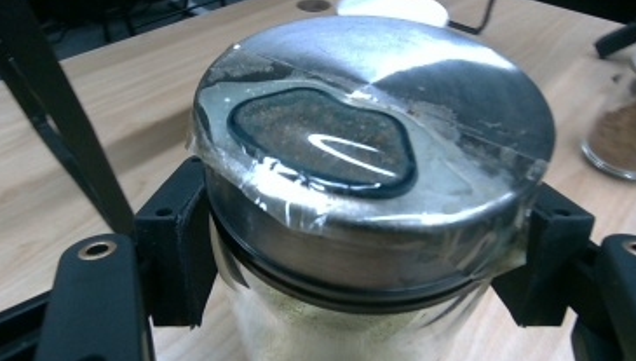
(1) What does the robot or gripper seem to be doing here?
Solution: Gripping a jar
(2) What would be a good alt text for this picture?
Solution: Black gripper fingers on either side of a glass jar with a taped metal lid, above a wooden table.
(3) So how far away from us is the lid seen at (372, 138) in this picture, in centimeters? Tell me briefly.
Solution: Its depth is about 7.1 cm.
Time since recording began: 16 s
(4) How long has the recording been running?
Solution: The recording has been running for 16 seconds.
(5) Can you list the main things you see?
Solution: Glass jar, metal lid, clear tape, black gripper fingers, wooden table
